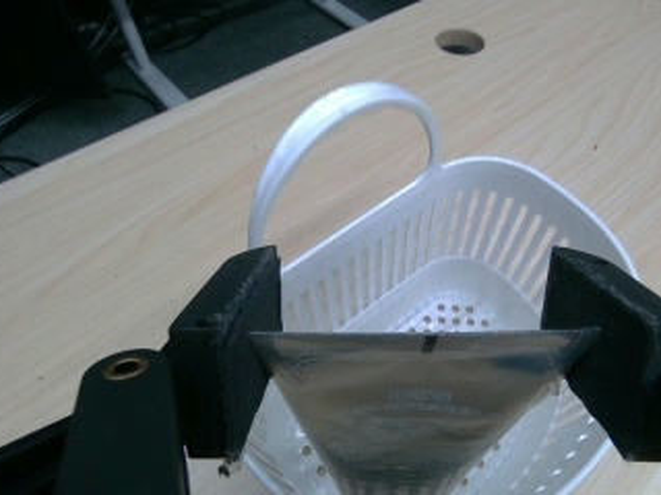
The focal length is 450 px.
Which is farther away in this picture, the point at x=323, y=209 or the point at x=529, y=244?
point at x=323, y=209
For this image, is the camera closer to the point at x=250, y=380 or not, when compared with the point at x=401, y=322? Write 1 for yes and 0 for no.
1
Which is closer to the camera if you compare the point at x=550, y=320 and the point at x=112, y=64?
point at x=550, y=320
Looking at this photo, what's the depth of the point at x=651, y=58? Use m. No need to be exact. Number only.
0.41
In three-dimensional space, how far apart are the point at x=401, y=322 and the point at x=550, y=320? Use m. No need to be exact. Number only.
0.16
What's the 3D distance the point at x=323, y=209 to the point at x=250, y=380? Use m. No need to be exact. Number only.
0.24
